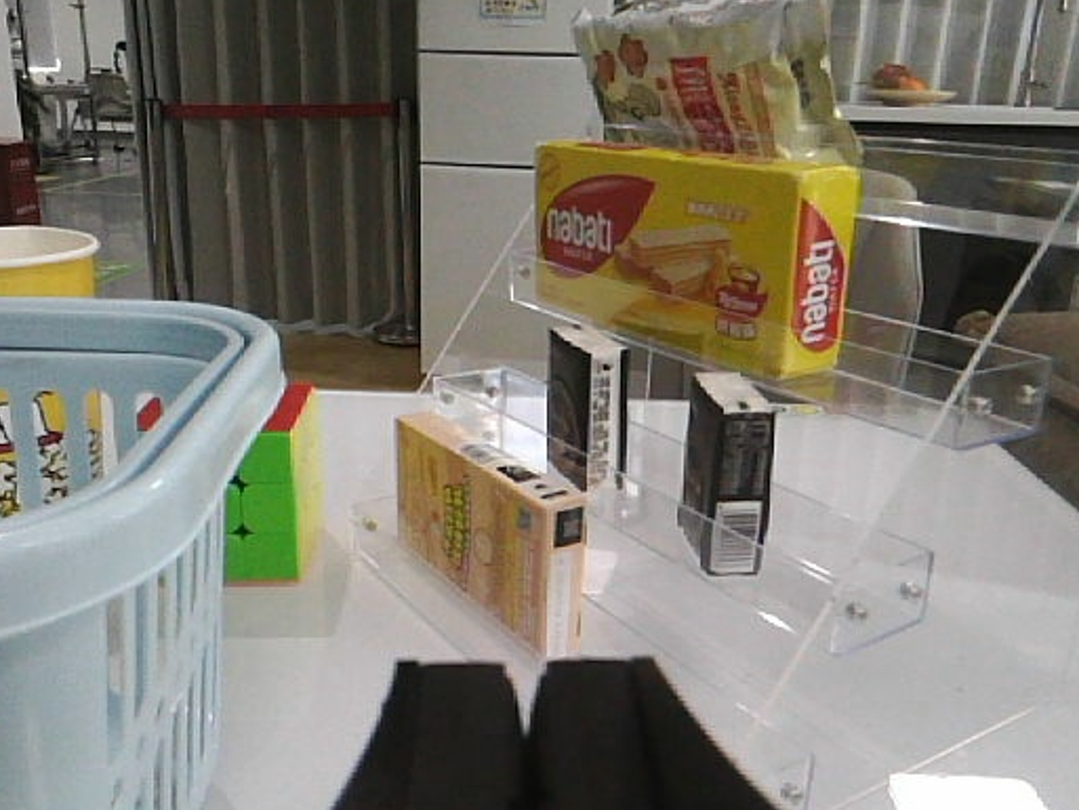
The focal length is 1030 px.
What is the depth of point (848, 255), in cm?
45.6
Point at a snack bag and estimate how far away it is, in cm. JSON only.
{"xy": [716, 72], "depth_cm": 49.9}
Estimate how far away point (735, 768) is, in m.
0.092
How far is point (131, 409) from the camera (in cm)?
39.6
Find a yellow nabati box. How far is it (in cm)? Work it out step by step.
Pixel: (707, 255)
Endpoints: (682, 350), (699, 155)
Size in the image = sqrt((699 - 682)**2 + (350 - 155)**2) = 196 px
Physical size ~ 9.2 cm
Distance = focal length * physical size / size in the image = 1030 * 9.2 / 196 = 48.3 cm
